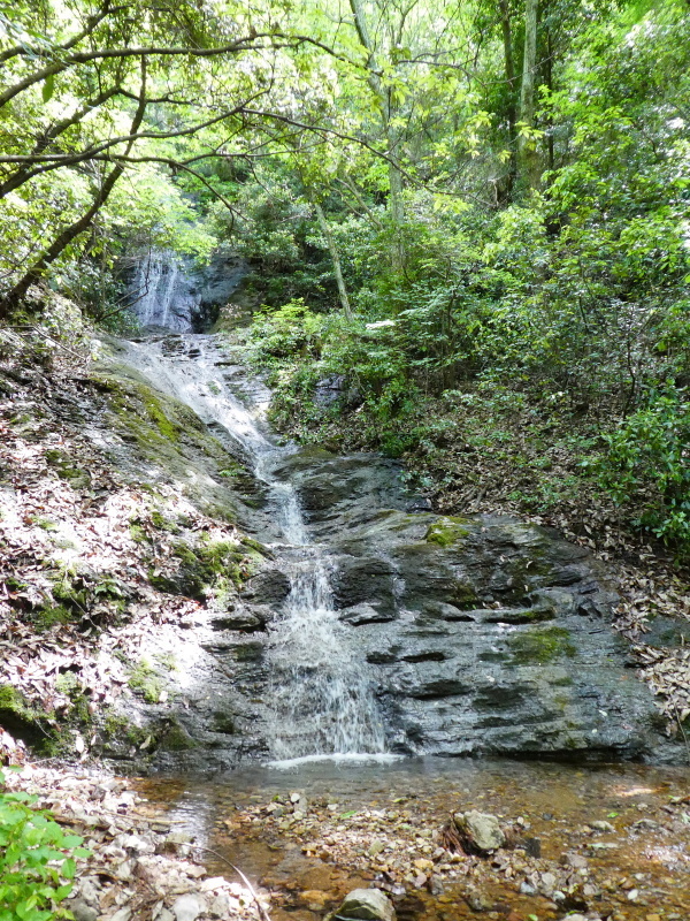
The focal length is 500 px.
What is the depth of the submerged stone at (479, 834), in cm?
298.0
